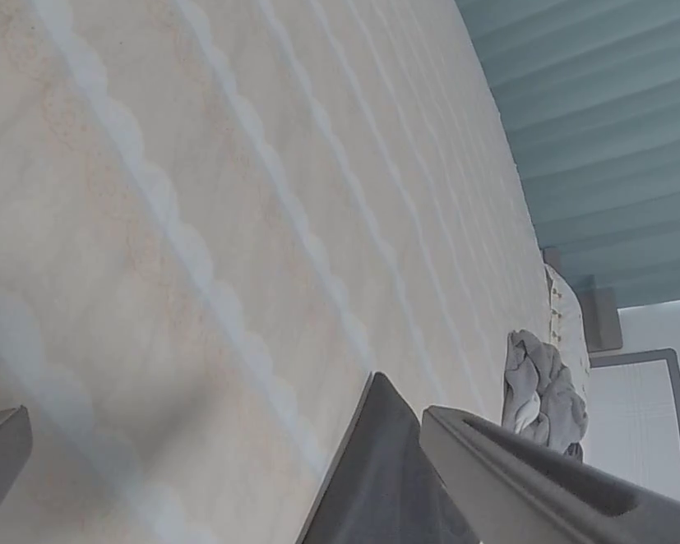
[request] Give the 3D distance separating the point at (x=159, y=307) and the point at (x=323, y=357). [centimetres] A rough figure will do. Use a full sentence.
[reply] The segment joining the point at (x=159, y=307) and the point at (x=323, y=357) has a length of 11 cm.
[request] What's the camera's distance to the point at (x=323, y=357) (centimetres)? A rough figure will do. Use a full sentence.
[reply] The point at (x=323, y=357) has a depth from the camera of 24 cm.
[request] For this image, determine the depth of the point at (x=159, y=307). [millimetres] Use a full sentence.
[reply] The camera sees the point at (x=159, y=307) at a depth of 148 mm.
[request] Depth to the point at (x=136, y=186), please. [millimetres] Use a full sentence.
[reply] The point at (x=136, y=186) appears at a camera distance of 144 mm.
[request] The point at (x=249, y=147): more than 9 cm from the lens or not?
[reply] Yes.
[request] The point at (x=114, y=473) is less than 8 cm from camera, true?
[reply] No.
